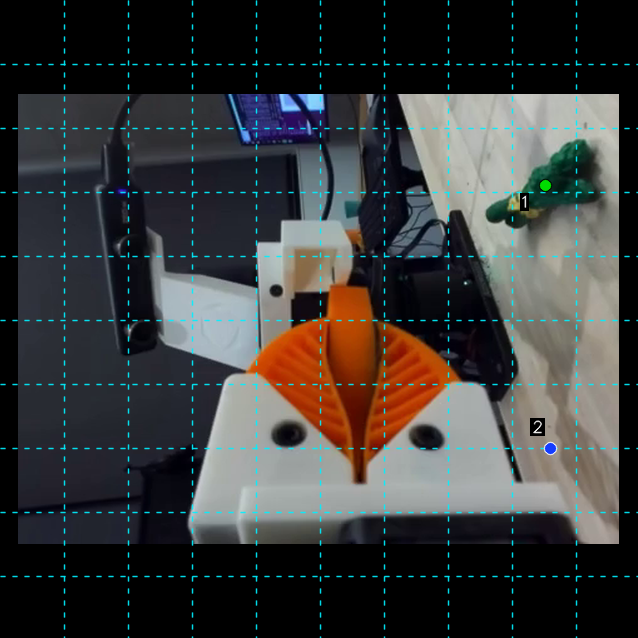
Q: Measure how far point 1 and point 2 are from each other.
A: 19.4 cm
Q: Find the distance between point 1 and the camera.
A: 24.7 cm
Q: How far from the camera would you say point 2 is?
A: 32.8 cm
